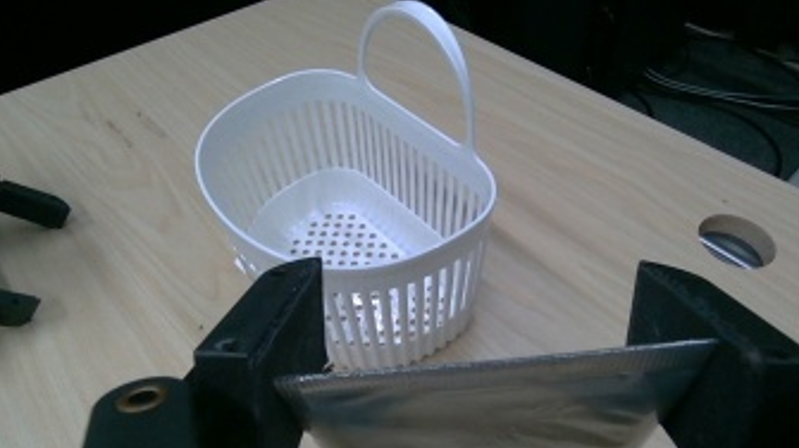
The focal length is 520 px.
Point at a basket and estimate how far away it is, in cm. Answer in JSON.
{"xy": [337, 182], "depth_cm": 35.9}
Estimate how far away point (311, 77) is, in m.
0.30
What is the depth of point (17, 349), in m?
0.30
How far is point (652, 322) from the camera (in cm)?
9.6
